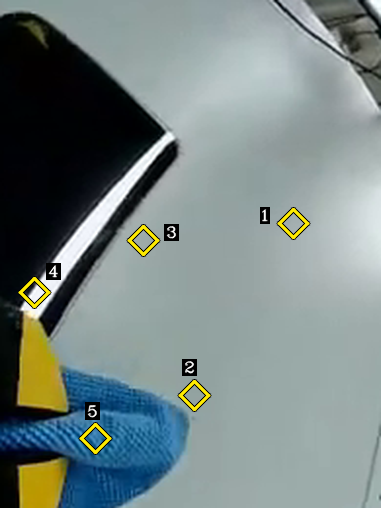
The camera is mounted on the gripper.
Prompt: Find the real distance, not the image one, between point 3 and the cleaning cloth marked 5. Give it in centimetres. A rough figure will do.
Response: 14

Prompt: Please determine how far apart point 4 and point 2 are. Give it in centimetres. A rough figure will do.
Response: 11

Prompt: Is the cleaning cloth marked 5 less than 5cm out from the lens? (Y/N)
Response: N

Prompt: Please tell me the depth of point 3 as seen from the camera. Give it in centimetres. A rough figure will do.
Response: 23

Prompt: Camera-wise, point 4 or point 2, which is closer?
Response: point 4

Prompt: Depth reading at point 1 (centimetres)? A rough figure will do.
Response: 35

